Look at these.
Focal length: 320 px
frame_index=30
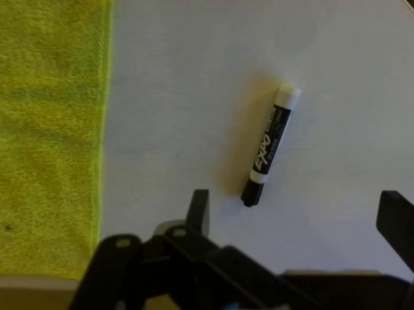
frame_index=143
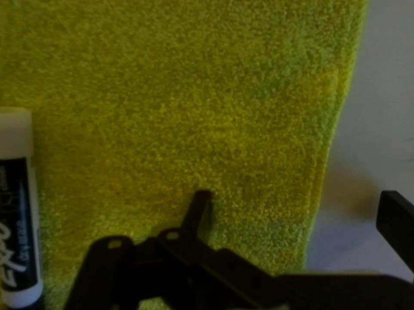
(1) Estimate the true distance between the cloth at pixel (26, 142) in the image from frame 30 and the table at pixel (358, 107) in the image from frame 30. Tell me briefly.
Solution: That's roughly 30.2cm.
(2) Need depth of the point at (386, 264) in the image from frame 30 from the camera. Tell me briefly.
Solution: The point at (386, 264) in the image from frame 30 sits about 37.6cm away.
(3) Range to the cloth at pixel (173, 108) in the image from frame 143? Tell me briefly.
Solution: 14.5cm or so.
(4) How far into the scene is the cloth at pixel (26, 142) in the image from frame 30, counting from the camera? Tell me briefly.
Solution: It's 28.7cm away.
